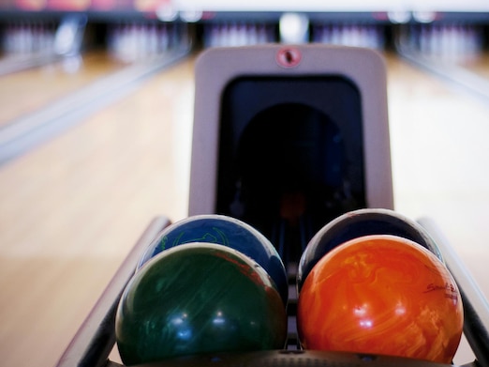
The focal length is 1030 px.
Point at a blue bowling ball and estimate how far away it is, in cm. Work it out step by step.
Pixel: (227, 238)
Opposite edges: (165, 229), (281, 261)
Apparent span = sqrt((281 - 165)**2 + (261 - 229)**2) = 120 px
Real span ~ 17.7 cm
Depth = focal length * real span / apparent span = 1030 * 17.7 / 120 = 151.9 cm
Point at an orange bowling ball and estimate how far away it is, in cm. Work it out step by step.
Pixel: (381, 300)
Opposite edges: (301, 293), (462, 310)
Apparent span = sqrt((462 - 301)**2 + (310 - 293)**2) = 162 px
Real span ~ 20.8 cm
Depth = focal length * real span / apparent span = 1030 * 20.8 / 162 = 132.2 cm
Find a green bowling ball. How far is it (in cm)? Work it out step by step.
Pixel: (198, 306)
Opposite edges: (117, 315), (280, 298)
Apparent span = sqrt((280 - 117)**2 + (315 - 298)**2) = 164 px
Real span ~ 20.6 cm
Depth = focal length * real span / apparent span = 1030 * 20.6 / 164 = 129.4 cm
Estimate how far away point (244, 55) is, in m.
1.999
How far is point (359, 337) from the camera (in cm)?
129.8
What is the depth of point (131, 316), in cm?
129.9
